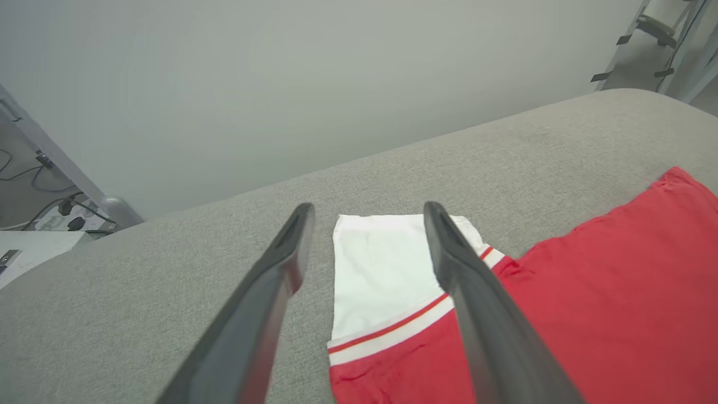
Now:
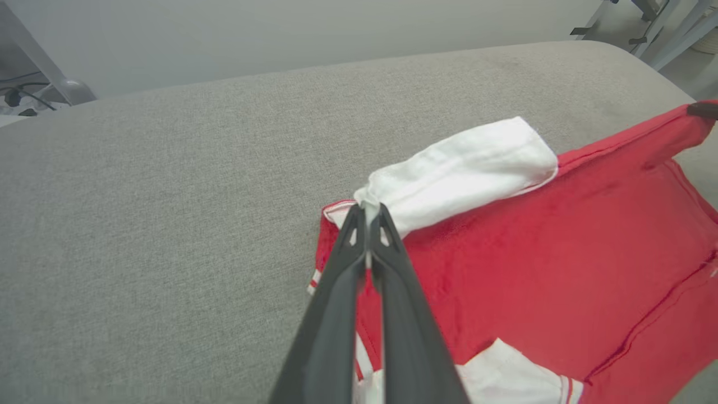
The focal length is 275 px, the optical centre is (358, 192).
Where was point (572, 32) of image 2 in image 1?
[592, 79]
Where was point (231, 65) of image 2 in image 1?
[255, 167]
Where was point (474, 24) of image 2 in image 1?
[489, 91]
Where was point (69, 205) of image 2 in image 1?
[89, 366]
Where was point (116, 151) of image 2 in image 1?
[138, 296]
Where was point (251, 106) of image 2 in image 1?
[271, 228]
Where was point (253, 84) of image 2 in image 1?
[273, 200]
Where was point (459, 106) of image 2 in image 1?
[492, 198]
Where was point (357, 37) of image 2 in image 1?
[373, 123]
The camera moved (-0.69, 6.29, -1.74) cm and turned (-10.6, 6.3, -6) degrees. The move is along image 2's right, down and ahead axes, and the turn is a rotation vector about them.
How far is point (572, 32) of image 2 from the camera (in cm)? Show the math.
Same point in image 1: (592, 79)
Lens distortion: too large to triangulate
Depth by eye ≈ 62.6 cm
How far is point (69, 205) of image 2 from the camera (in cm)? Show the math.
Same point in image 1: (89, 366)
Lens distortion: too large to triangulate
Depth by eye ≈ 20.4 cm
